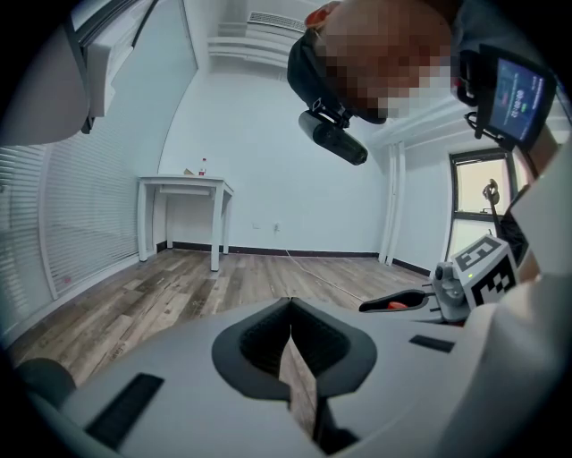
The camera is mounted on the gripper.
dist the surface at (164,252) to the surface at (208,295) ... 104.1 centimeters
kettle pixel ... no kettle visible
the surface at (266,164) depth ... 156.4 centimeters
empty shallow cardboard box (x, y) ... not in view
